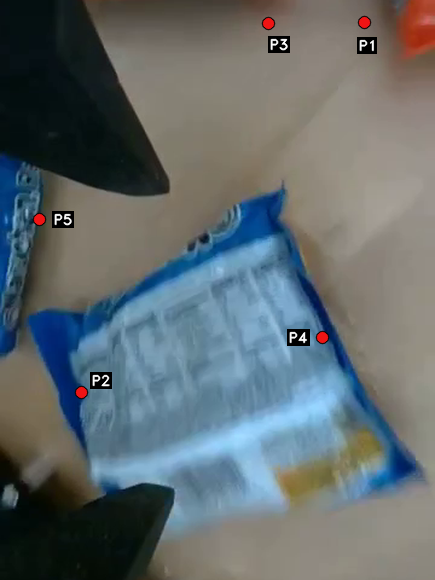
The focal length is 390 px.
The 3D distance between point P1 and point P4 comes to 3.9 in.
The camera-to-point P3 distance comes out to 5.3 in.
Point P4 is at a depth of 4.7 in.
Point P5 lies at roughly 6.5 in from the camera.
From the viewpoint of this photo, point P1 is 5.0 in away.
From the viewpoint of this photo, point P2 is 5.7 in away.
